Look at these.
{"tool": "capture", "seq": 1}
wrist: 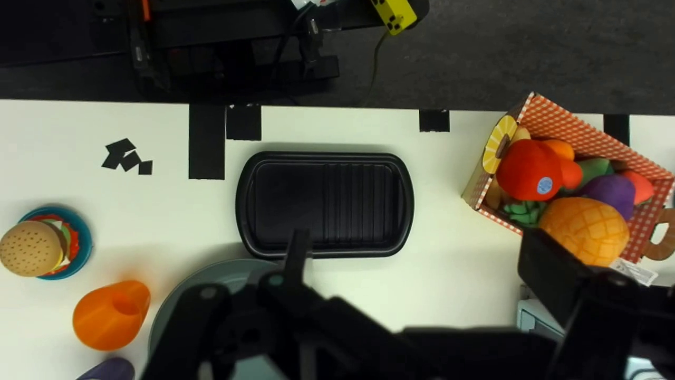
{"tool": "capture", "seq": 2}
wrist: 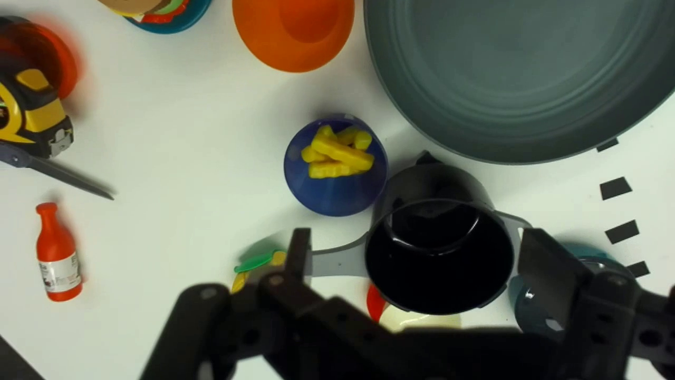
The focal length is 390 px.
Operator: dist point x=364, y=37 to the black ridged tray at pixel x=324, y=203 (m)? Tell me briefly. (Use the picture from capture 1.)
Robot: They're about 0.950 meters apart.
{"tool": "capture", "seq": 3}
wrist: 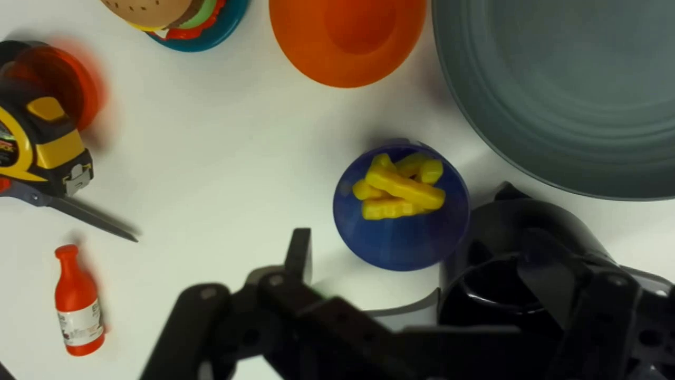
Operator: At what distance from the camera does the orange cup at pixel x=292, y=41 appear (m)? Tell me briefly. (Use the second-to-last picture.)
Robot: Close to 0.311 meters.
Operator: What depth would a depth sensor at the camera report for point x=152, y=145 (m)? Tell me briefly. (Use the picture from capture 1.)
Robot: I'd say 0.543 meters.
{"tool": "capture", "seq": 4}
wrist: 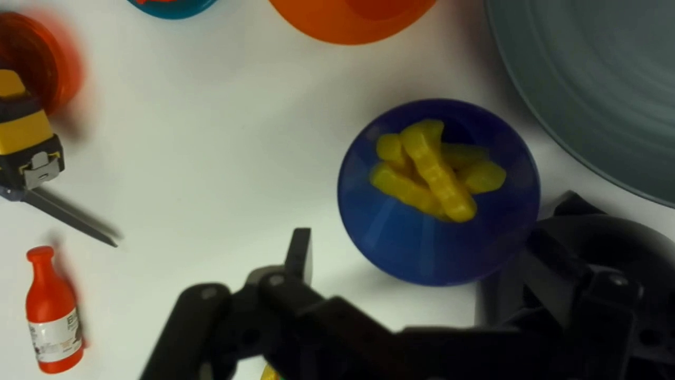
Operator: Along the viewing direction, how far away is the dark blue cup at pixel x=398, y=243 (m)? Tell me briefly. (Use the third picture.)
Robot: The depth is 0.255 meters.
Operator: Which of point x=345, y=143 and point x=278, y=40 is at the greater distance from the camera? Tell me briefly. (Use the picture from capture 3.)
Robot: point x=345, y=143
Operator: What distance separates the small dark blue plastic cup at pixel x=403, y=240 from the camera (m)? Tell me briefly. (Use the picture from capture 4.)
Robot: 0.162 meters, roughly.
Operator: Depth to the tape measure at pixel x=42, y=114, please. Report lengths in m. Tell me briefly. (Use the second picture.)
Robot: It's 0.309 meters away.
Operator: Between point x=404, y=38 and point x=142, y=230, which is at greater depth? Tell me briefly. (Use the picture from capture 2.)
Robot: Point x=142, y=230 sits farther back.
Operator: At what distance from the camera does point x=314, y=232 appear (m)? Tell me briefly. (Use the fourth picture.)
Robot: 0.261 meters, roughly.
